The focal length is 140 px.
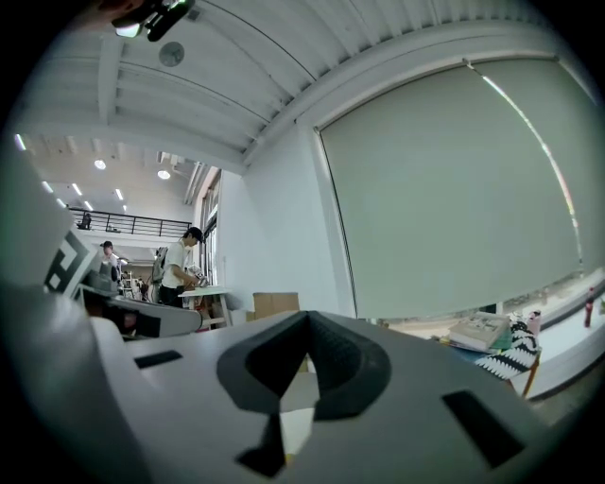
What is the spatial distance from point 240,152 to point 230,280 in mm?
1845

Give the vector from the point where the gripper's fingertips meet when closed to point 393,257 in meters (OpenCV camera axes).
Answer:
(0.574, 0.050, 0.728)

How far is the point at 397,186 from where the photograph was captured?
0.83 m

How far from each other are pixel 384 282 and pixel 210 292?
1587mm

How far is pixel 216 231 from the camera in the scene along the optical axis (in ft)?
8.02

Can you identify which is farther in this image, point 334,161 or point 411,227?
point 334,161

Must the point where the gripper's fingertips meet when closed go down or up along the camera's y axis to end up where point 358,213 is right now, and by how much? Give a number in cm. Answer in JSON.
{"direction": "up", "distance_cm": 26.4}

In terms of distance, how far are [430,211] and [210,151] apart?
2269mm

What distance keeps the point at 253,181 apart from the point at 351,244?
1.41 m

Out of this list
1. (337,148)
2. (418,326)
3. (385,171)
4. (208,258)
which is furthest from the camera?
(208,258)

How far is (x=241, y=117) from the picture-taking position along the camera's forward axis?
1.26 m

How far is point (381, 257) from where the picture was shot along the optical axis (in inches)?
34.91

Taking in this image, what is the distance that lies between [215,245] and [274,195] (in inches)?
115.12

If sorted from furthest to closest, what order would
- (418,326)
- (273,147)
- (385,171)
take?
(273,147), (385,171), (418,326)

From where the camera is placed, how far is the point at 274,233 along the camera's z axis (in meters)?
1.31

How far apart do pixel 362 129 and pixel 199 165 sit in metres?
5.03

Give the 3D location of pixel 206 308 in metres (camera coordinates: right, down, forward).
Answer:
(-1.468, 0.993, 1.755)

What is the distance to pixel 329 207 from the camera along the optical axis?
1.04m

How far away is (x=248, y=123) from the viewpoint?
1.36m

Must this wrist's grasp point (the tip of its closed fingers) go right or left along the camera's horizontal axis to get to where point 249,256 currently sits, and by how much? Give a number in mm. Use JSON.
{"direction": "left", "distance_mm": 651}

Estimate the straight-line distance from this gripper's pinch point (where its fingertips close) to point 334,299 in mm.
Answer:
832

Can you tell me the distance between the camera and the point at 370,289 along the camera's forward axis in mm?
914

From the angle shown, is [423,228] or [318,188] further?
[318,188]

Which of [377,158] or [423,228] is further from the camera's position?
[377,158]

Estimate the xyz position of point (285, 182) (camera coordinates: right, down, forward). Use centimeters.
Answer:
(-18.3, -54.7, 126.4)

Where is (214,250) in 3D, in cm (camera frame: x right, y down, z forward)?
(-243.1, 22.2, 341.4)

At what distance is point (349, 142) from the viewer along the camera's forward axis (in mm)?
1077
